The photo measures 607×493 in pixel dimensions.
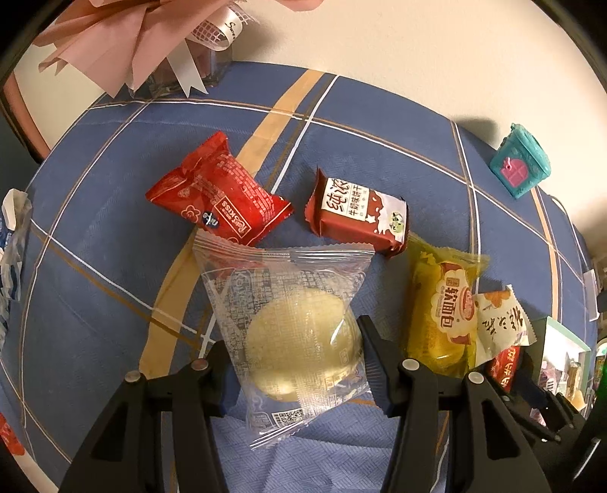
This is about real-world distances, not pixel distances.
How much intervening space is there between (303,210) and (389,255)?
0.242 feet

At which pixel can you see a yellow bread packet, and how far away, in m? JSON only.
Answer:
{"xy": [444, 315], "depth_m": 0.122}

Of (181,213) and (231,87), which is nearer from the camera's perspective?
(181,213)

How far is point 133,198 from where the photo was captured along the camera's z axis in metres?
0.167

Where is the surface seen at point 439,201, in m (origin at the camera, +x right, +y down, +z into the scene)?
(0.136, -0.058, 0.197)

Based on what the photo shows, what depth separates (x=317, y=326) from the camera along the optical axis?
0.095m

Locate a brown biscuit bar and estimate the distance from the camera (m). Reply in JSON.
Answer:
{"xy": [360, 216], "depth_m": 0.155}

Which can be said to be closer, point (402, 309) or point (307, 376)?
point (307, 376)

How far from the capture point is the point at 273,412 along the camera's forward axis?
0.288 ft

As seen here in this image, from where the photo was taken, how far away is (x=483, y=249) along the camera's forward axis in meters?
0.186

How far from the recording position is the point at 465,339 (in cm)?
11.2

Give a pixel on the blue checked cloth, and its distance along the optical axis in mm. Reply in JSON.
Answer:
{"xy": [379, 152], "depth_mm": 210}

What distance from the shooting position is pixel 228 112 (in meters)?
0.214

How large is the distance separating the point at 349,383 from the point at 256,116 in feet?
0.832

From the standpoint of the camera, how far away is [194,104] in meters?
0.219

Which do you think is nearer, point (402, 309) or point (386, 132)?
point (402, 309)

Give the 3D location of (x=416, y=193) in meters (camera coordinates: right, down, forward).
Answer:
(0.108, -0.063, 0.196)

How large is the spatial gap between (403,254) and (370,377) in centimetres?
11.4

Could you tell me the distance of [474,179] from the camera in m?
0.223

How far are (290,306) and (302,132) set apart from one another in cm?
18.5

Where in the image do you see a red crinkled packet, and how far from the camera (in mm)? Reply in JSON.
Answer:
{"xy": [220, 197], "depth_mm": 127}

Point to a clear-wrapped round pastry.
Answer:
(300, 341)
